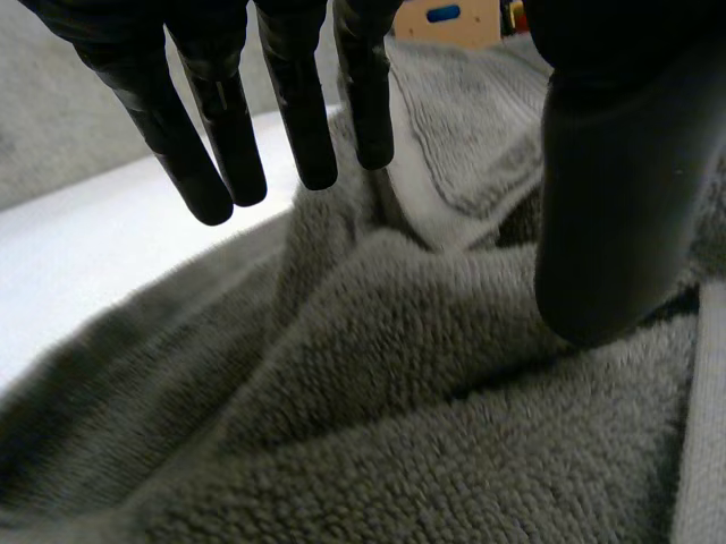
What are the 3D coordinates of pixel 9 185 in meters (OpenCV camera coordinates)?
(-0.427, -0.109, 0.532)

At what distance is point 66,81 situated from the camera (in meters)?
0.57

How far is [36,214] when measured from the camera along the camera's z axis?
18.58 inches

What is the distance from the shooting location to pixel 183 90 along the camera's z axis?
2.334 ft

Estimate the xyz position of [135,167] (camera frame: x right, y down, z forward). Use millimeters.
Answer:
(-314, -150, 609)

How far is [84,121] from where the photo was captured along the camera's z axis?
0.59 meters

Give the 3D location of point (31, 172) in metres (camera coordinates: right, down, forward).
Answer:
(-0.414, -0.128, 0.549)

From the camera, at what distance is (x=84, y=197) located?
49.9cm

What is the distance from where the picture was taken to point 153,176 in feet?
1.73

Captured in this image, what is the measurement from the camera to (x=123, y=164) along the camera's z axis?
0.64 metres

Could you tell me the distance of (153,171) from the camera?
55.7 cm

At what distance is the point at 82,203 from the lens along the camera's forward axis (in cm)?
46.9
